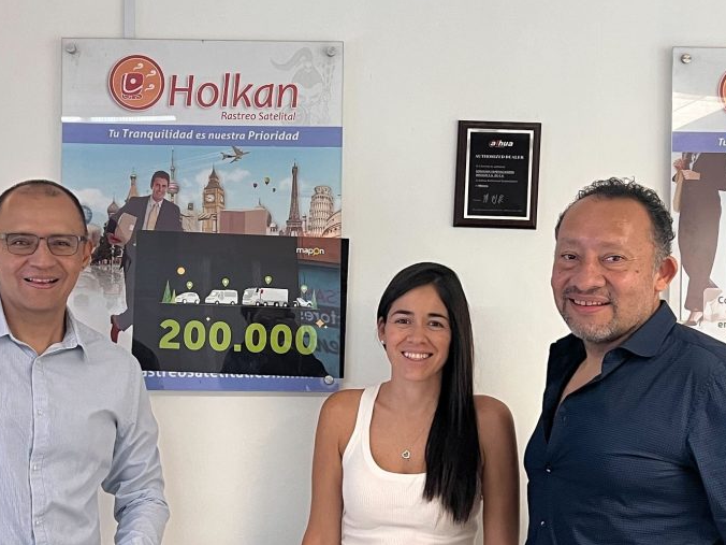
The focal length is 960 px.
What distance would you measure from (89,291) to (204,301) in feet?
0.95

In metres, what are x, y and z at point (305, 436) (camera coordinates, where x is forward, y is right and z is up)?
(2.42, -0.15, -0.42)

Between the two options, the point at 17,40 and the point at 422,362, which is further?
the point at 17,40

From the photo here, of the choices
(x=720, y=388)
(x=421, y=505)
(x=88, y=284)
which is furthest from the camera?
(x=88, y=284)

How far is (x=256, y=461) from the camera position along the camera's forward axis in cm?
241

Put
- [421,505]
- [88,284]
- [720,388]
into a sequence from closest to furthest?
[720,388]
[421,505]
[88,284]

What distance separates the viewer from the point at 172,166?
2.40 m

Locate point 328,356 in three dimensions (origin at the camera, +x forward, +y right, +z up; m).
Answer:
(2.41, -0.09, -0.21)

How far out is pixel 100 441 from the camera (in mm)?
1864

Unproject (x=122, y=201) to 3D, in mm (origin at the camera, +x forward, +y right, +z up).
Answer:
(2384, -603, 178)

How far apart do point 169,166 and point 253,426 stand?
0.69 m

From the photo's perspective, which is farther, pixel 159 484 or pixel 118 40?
pixel 118 40

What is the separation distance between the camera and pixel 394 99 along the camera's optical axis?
2.47 metres

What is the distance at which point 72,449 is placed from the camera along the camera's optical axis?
180 cm

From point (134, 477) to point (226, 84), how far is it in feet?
3.33

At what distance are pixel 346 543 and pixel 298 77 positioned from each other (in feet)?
3.77

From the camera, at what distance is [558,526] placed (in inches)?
68.4

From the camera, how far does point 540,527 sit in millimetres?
1801

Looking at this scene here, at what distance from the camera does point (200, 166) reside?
2412mm

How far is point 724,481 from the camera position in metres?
1.57

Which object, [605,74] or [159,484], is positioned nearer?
[159,484]

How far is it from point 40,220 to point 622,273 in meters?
1.08

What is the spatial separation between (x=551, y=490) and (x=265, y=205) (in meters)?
1.04
